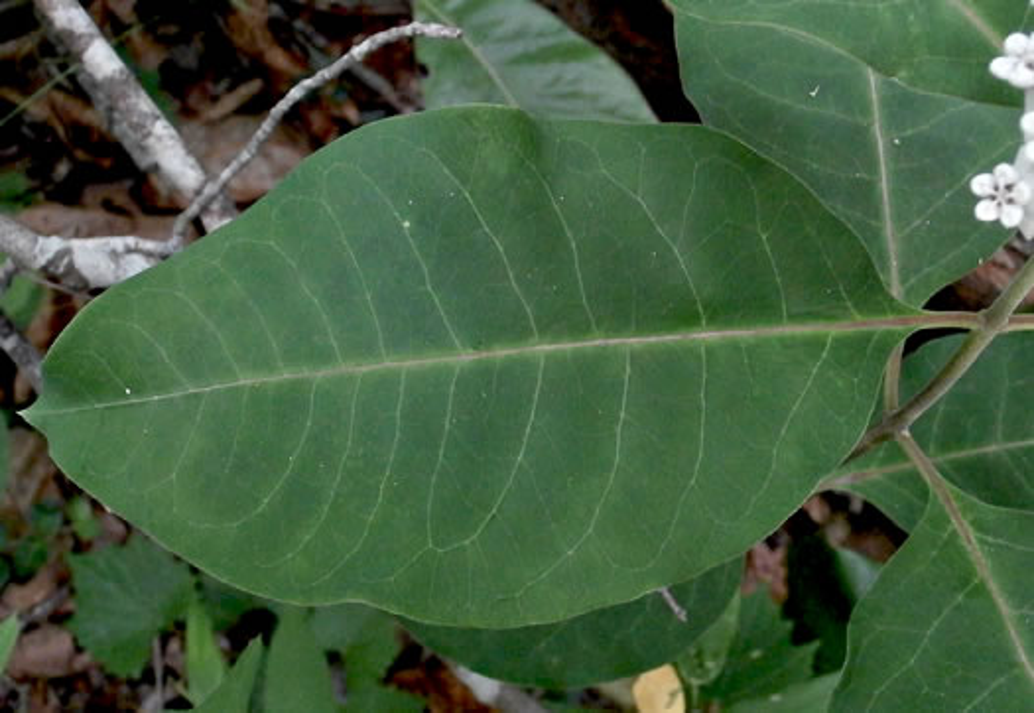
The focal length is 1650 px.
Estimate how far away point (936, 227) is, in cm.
27.3
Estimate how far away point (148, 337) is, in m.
0.233
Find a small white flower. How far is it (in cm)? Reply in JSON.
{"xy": [1001, 195], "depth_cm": 23.0}
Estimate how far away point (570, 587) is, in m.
0.231
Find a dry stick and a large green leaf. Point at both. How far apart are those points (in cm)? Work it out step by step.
Dry stick: pixel (288, 107), depth ≈ 28.6 cm
Large green leaf: pixel (483, 367), depth ≈ 23.4 cm
Gap across the image ≈ 5.7 cm
Depth gap = 28.6 − 23.4 = 5.2 cm
Straight-line distance = √(gap across the image² + depth gap²) = √(5.7² + 5.2²) = 7.7 cm
